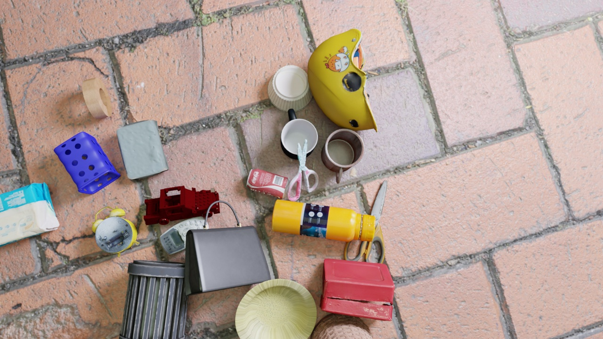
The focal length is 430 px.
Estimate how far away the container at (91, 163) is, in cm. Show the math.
Edges: (72, 136), (104, 187)
Actual span across the view ≈ 13.9 cm
Apparent span = sqrt((104 - 72)^2 + (187 - 136)^2) = 60 px
Distance from the camera = focal length * actual span / apparent span = 430 * 13.9 / 60 = 99.6 cm
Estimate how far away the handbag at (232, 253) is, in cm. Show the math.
Edges: (220, 200), (220, 290)
Actual span across the view ≈ 20.0 cm
Apparent span = 290 - 200 = 90 px
Distance from the camera = focal length * actual span / apparent span = 430 * 20.0 / 90 = 95.6 cm
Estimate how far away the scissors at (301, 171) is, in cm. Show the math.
Edges: (306, 139), (292, 201)
Actual span across the view ≈ 14.6 cm
Apparent span = sqrt((306 - 292)^2 + (201 - 139)^2) = 64 px
Distance from the camera = focal length * actual span / apparent span = 430 * 14.6 / 64 = 98.1 cm
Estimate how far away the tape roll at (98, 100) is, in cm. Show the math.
Edges: (90, 78), (103, 118)
Actual span across the view ≈ 9.7 cm
Apparent span = sqrt((103 - 90)^2 + (118 - 78)^2) = 42 px
Distance from the camera = focal length * actual span / apparent span = 430 * 9.7 / 42 = 99.3 cm
